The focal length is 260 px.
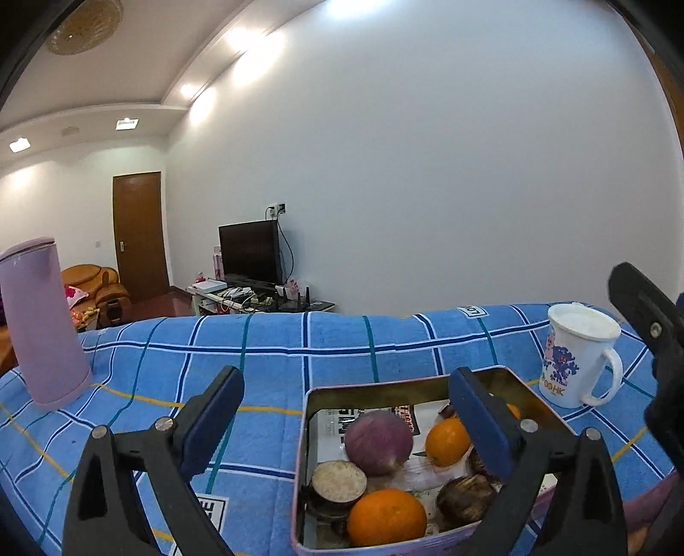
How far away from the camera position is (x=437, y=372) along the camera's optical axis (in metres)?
0.28

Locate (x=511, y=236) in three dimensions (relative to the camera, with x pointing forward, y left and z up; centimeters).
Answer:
(94.9, -72.1, 25.2)

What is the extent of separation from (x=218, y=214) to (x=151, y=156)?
2579 mm

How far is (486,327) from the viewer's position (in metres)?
0.31

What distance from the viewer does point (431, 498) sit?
5.54 inches

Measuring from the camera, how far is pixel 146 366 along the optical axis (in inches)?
10.52

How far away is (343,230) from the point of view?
149.0cm

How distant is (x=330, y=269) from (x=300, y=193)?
1.789 ft

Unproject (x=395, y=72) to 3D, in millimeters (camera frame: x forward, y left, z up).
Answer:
(1014, -272, 1188)

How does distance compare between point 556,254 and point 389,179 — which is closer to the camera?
point 556,254

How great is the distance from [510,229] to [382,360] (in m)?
1.00

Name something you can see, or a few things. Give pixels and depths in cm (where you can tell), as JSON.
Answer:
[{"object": "metal tin tray", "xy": [384, 386], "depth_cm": 22.5}, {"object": "white mug", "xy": [576, 354]}, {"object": "purple passion fruit", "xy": [379, 435], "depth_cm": 16.1}, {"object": "cut half fruit", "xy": [337, 480], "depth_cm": 13.4}, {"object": "dark wrinkled fruit", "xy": [463, 498], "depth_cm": 12.1}, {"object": "tall lilac bottle", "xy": [41, 321]}]

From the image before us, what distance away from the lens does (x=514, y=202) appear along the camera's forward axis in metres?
0.90

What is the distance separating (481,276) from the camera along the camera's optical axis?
107.9 centimetres

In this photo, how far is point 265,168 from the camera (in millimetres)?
1778

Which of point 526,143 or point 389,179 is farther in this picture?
point 389,179

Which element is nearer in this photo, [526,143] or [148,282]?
[526,143]

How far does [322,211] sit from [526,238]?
3.753 feet
